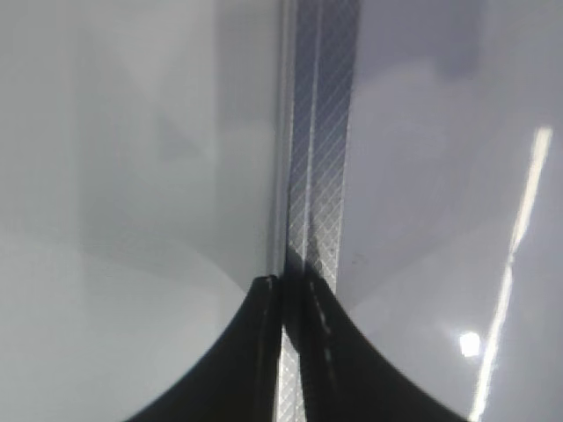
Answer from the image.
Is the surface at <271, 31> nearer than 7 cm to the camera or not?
no
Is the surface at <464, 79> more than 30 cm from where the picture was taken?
no
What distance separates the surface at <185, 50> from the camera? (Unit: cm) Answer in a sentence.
It's 11.1 cm away.
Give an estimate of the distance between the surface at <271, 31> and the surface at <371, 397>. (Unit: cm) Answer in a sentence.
They're about 8.8 cm apart.
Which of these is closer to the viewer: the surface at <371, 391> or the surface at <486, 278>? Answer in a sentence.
The surface at <371, 391> is nearer the lens.
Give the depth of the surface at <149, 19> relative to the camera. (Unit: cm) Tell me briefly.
Close to 10.7 cm.
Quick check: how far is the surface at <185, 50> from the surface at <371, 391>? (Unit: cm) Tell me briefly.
About 8.9 cm.
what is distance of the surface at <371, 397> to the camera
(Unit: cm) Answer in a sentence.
That's 6.7 cm.
